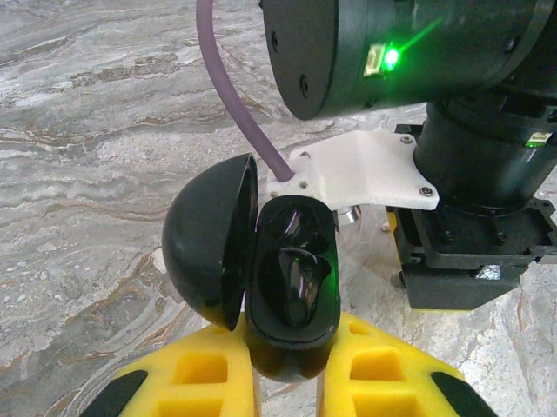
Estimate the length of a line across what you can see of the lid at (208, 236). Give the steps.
Real size ≈ 2.1 cm
Opposite edges: (164, 230), (252, 243)
Size in pixels = √((252 - 164)² + (243 - 230)²) = 89 px
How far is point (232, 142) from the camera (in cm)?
31.9
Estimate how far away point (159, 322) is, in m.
0.200
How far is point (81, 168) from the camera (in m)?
0.268
